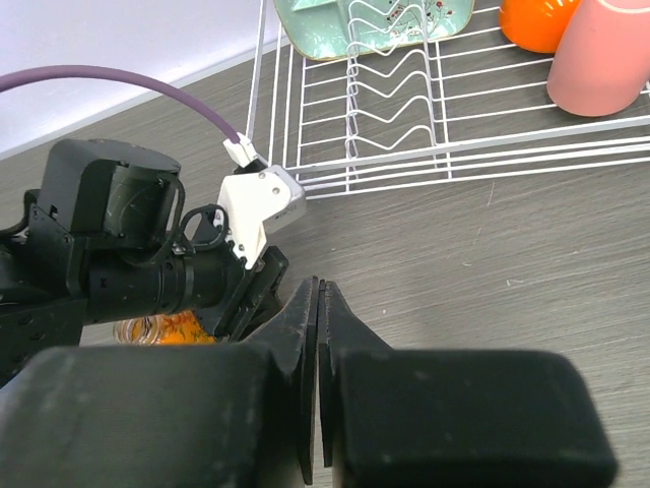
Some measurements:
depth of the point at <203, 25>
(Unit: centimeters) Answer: roughly 56.9 cm
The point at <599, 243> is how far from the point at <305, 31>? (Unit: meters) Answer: roughly 0.402 m
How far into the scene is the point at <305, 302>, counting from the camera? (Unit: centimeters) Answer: roughly 11.5 cm
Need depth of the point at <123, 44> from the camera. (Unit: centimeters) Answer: roughly 57.9 cm
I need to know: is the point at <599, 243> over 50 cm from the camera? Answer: no
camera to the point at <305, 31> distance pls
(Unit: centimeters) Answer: roughly 48.7 cm
